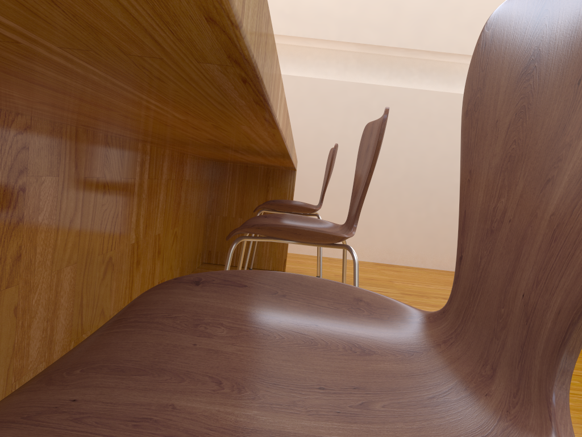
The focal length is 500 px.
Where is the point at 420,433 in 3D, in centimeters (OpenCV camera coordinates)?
(7, 12, 28)

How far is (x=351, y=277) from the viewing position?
2818mm

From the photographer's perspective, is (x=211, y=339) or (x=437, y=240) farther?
(x=437, y=240)

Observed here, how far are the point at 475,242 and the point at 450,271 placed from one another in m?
3.23

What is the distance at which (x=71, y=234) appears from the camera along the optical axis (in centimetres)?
110

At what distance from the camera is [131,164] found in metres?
1.43

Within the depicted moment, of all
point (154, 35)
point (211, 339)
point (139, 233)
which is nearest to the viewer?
point (154, 35)

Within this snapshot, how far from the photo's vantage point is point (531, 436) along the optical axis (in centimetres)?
25

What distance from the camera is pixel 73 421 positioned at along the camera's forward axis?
244 mm

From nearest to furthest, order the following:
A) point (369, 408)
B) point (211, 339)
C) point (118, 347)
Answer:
point (369, 408)
point (118, 347)
point (211, 339)

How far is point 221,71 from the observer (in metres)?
0.32

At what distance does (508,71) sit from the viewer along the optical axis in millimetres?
430

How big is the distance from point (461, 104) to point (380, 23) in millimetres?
770

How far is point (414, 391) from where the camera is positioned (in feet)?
1.11

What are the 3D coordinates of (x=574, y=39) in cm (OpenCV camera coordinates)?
(19, -12, 34)

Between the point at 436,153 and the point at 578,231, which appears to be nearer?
the point at 578,231

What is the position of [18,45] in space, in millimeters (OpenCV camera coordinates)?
(-164, -104, 304)

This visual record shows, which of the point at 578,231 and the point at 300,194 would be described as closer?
the point at 578,231

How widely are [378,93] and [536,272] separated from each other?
327 centimetres

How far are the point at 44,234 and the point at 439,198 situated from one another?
2.90 m

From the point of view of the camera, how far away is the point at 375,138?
1283 mm

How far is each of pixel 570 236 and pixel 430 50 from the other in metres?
3.42

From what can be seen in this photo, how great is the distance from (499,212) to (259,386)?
22 cm
